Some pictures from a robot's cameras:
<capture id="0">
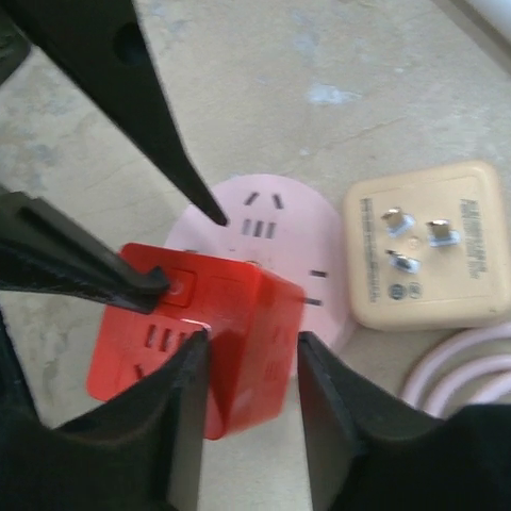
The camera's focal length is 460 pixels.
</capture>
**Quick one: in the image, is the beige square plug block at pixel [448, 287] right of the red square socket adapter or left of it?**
right

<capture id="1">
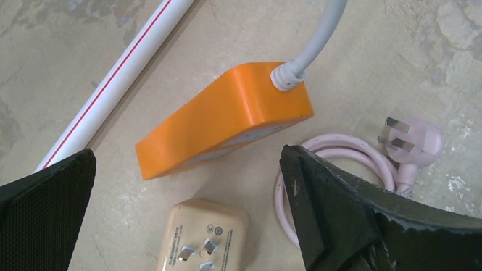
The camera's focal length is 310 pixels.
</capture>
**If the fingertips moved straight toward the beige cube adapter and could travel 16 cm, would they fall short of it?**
No.

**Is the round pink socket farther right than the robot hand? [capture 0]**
Yes.

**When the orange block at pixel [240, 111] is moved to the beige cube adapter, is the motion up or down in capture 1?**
down

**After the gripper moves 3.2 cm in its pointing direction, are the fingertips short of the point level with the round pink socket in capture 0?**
Yes.

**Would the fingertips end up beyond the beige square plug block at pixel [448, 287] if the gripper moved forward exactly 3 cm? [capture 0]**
Yes.

